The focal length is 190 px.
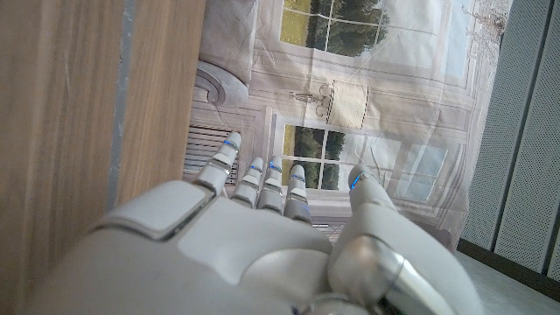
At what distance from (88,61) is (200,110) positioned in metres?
0.326

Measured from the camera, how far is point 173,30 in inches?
12.83

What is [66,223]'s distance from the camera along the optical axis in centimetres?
17.8

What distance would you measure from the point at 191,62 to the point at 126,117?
0.775ft

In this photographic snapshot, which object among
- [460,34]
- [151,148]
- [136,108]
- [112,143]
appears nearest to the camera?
[112,143]

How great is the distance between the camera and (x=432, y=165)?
0.603 metres

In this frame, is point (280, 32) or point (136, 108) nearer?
point (136, 108)

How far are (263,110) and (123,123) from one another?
33.8 centimetres

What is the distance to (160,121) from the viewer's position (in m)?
0.328

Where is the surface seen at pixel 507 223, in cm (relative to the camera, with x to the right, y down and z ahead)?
(122.4, 30.0, 106.6)

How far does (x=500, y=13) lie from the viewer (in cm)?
59.4

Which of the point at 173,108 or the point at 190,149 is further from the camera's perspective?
the point at 190,149

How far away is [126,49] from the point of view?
222 millimetres

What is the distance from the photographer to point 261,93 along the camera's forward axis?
52.3cm

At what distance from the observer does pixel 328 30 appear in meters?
0.513

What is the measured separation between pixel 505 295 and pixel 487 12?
103.9cm

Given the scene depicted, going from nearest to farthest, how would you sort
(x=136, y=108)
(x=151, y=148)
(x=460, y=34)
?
(x=136, y=108) < (x=151, y=148) < (x=460, y=34)

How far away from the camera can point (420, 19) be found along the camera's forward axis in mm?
501

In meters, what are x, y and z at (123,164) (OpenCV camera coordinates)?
(-0.205, 0.000, 0.249)

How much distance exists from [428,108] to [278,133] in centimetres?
43.4

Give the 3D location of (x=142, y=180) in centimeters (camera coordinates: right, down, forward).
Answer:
(-21.8, 2.3, 30.0)

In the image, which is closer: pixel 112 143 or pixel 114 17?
pixel 114 17

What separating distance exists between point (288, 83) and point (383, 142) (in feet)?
1.080
